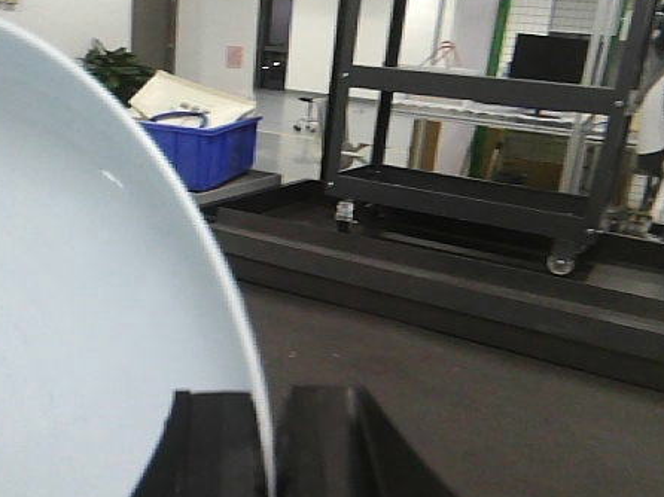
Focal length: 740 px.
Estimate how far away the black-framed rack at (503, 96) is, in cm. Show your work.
True size ≈ 68.3 cm
Edges: (333, 76), (630, 112)
Size in pixels = √((630 - 333)² + (112 - 76)²) = 299 px
Depth = focal length × true size / size in pixels = 740 × 68.3 / 299 = 169.0 cm
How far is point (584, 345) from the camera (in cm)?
100.4
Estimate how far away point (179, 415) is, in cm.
10.5
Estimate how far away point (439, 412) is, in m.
0.865
